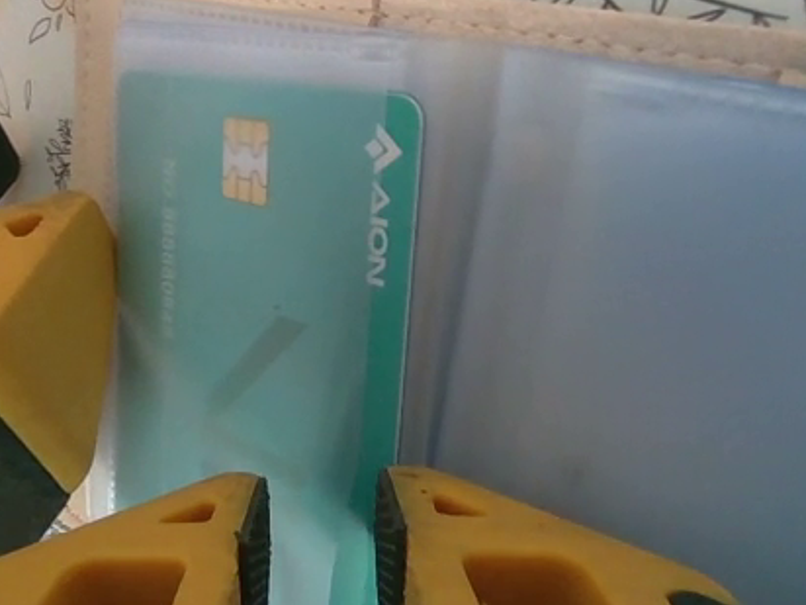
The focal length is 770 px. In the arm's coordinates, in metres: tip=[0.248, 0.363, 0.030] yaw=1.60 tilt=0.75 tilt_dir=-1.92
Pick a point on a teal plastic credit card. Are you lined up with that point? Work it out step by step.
Teal plastic credit card: pixel (278, 249)
Going straight down, the gripper lands at: (362, 483)
Gap right in the picture ≈ -0.015 m
Gap up in the picture ≈ 0.028 m
Picture right, in the arm's axes = (cos(yaw), sin(yaw)) = (cos(1.60), sin(1.60)) = (-0.029, 1.000)
Picture up, in the arm's axes = (-sin(yaw), cos(yaw)) = (-1.000, -0.029)
Move = gap right × picture right + gap up × picture up = -0.015 × (-0.029, 1.000) + 0.028 × (-1.000, -0.029) = (-0.028, -0.016) m
New position = tip + move = (0.248, 0.363) + (-0.028, -0.016) = (0.220, 0.347) m
Length of the move = √((-0.028)² + (-0.016)²) = 0.032 m
Lined up (within 0.02 m)? 0.032 ≥ 0.02, so no
